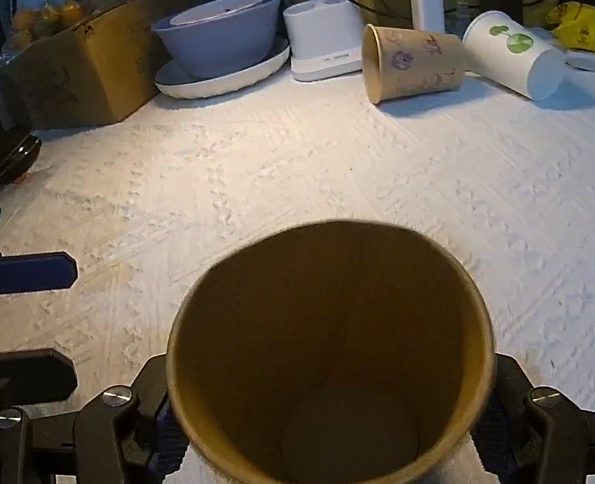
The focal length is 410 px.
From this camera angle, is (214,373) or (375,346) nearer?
(214,373)

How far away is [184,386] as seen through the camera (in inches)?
3.52

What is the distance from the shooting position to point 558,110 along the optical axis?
28.0 cm

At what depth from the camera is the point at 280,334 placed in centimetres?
13.1

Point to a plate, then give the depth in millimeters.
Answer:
[231, 82], 412 millimeters

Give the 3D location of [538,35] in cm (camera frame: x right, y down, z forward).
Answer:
(26.3, -22.5, 34.5)

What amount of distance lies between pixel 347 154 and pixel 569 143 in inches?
6.73

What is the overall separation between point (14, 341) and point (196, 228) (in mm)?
152

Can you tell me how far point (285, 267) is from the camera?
0.121 meters

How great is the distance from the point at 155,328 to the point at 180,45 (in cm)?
33.6

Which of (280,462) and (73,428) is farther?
(280,462)

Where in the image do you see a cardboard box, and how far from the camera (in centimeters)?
(93, 68), 38.8 centimeters

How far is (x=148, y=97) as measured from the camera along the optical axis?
0.477 m

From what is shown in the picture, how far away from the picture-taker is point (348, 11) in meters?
0.408

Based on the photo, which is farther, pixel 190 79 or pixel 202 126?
pixel 190 79

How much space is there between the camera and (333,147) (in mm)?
305

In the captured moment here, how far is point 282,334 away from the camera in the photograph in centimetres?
13.1

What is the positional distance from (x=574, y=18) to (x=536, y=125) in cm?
17.8

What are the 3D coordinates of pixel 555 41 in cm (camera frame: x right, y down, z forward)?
(27.6, -21.4, 33.2)
